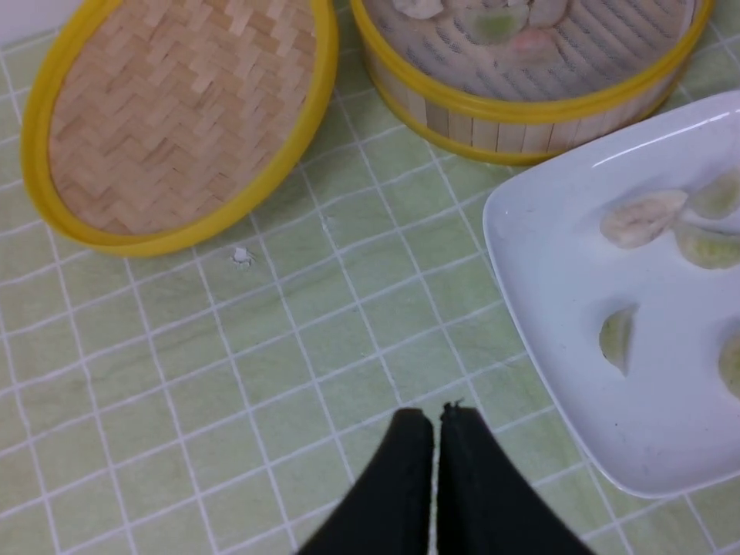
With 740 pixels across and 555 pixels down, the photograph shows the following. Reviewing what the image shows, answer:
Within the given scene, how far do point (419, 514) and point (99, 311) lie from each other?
473 millimetres

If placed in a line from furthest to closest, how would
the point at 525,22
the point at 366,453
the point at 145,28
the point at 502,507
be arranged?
1. the point at 145,28
2. the point at 525,22
3. the point at 366,453
4. the point at 502,507

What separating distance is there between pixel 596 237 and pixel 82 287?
36.9cm

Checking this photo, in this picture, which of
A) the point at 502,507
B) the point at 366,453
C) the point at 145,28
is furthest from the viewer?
the point at 145,28

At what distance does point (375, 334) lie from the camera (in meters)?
0.481

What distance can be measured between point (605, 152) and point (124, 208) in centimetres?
34.3

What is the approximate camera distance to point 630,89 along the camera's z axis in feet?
1.451

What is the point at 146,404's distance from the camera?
48.7 centimetres

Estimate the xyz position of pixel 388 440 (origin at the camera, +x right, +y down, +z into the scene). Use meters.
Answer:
(0.003, 0.024, 0.101)

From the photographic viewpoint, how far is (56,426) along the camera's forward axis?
0.490 metres

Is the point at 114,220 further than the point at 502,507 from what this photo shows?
Yes

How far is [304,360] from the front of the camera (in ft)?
1.582

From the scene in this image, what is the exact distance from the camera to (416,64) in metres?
0.497

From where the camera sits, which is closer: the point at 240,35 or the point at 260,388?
the point at 260,388

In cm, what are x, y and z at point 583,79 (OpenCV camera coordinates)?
(15.2, -14.1, 48.8)

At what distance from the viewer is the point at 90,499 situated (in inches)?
18.54

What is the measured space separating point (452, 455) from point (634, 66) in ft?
1.510

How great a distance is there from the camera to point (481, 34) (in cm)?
50.3

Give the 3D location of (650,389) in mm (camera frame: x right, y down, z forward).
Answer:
(182, 73, 439)

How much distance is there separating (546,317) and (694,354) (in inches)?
3.88

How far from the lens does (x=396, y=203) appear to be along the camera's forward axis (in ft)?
1.675

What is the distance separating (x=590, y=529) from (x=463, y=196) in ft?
0.793

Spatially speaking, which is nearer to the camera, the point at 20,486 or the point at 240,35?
the point at 20,486
